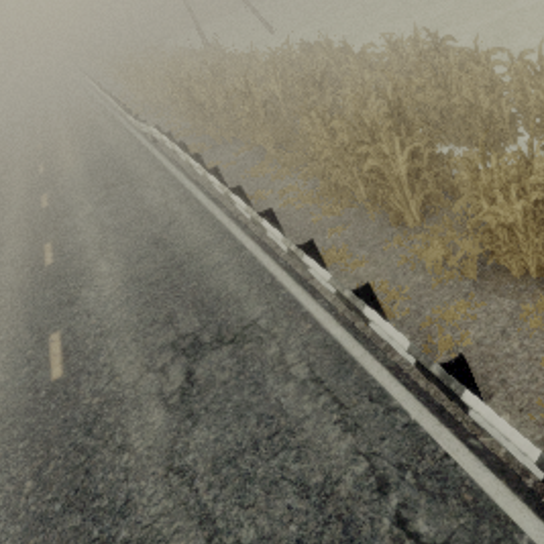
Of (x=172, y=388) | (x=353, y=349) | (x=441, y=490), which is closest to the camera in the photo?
(x=441, y=490)

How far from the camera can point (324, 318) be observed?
9037 millimetres

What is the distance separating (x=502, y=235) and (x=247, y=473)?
4.03m

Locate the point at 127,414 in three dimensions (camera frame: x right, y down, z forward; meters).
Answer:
(-1.76, 1.82, 9.16)

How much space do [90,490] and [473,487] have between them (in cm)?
456

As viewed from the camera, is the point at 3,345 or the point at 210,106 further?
the point at 210,106

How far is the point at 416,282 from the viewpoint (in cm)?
900

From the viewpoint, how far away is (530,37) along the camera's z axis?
1818 cm

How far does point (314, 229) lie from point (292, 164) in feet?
12.8

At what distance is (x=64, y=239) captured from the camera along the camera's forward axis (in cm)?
1757

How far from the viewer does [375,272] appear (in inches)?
385

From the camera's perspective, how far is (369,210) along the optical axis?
11.2 meters

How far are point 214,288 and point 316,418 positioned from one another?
4.48 metres

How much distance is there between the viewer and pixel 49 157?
29.0m

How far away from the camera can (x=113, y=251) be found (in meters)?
15.1

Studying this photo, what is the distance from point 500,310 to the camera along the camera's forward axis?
24.9ft

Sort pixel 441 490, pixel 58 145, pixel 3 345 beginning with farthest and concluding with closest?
pixel 58 145
pixel 3 345
pixel 441 490

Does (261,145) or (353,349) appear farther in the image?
(261,145)

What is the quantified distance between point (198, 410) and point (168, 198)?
31.0 feet

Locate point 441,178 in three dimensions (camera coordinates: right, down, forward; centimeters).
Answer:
(288, -160, 1064)

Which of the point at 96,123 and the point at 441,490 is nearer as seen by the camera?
the point at 441,490
